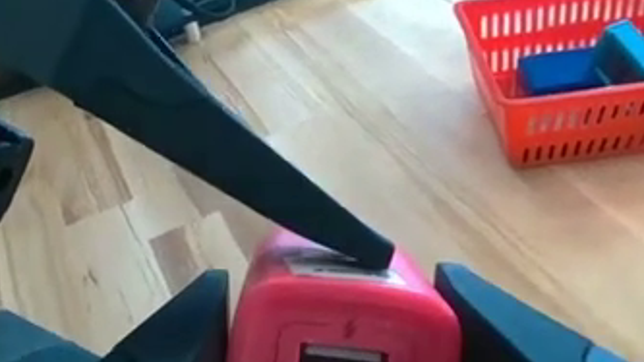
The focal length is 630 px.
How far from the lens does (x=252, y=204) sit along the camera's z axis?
88mm

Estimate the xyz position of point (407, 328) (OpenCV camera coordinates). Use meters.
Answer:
(0.011, 0.019, 0.081)

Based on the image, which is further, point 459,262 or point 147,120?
point 459,262

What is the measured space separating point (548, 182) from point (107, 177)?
10.71 inches

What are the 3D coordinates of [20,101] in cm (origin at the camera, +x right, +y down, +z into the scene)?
(-24.2, -6.3, 48.6)

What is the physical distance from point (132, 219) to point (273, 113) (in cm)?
12.4

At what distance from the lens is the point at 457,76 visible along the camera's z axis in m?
0.443

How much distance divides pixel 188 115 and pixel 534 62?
0.361 meters

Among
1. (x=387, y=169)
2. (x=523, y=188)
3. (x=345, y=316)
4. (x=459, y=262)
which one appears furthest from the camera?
(x=387, y=169)

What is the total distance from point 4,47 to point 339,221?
0.172ft

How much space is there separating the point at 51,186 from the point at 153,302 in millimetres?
134

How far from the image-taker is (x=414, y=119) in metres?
0.414

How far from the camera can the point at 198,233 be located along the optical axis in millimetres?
360

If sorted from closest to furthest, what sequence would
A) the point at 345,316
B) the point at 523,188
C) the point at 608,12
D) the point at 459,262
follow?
the point at 345,316
the point at 459,262
the point at 523,188
the point at 608,12

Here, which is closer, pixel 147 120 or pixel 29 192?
pixel 147 120

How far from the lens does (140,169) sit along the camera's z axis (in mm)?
407

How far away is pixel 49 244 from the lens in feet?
1.197

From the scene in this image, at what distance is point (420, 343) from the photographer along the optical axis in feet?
0.266

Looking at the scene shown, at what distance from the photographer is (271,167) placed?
0.288ft

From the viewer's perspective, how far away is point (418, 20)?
0.504m

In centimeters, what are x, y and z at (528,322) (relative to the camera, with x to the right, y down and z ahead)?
(2.7, 1.8, 8.4)

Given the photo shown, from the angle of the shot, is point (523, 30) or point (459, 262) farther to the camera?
point (523, 30)
